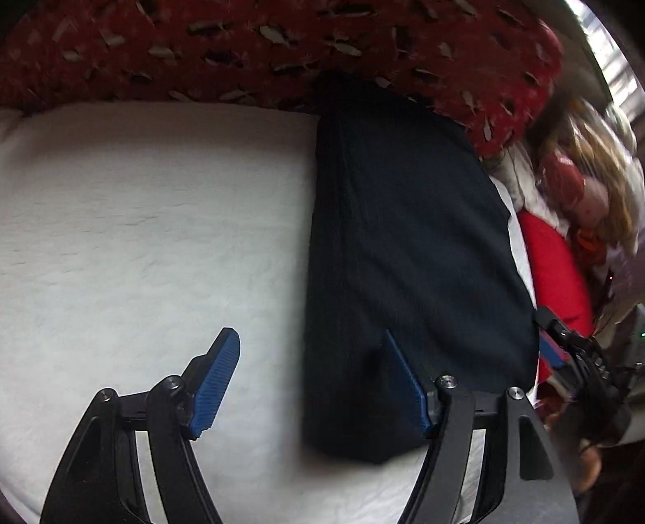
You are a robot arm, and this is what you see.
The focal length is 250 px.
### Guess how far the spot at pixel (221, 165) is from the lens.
205 mm.

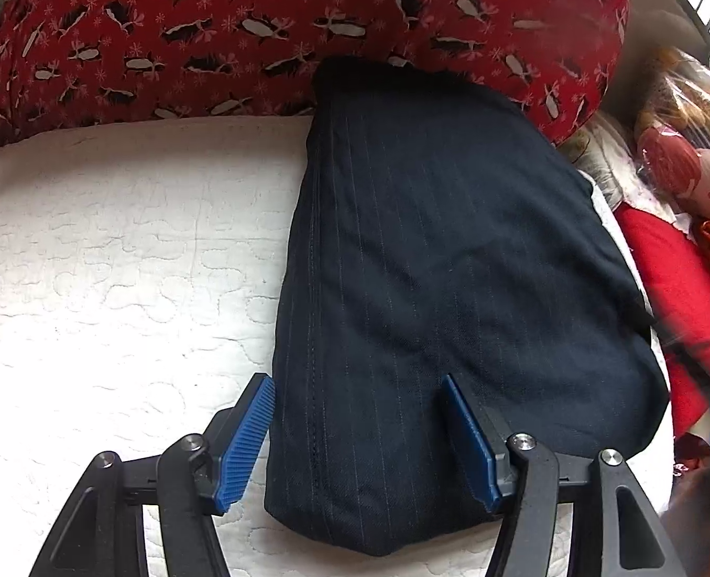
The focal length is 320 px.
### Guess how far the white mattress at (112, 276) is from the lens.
163 mm.

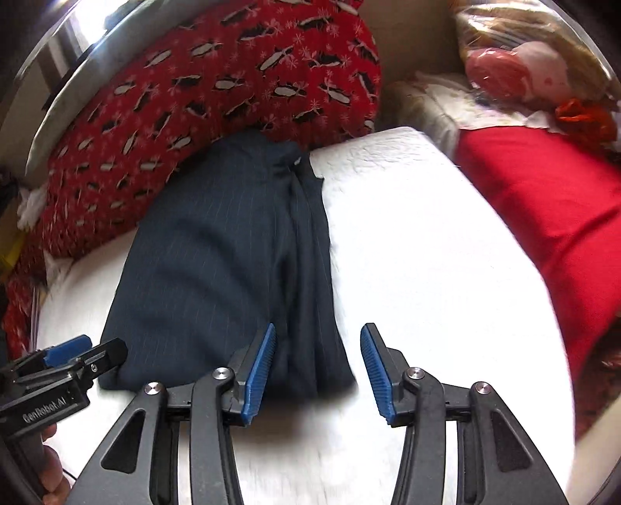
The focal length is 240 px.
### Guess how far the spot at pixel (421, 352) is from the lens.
140 mm.

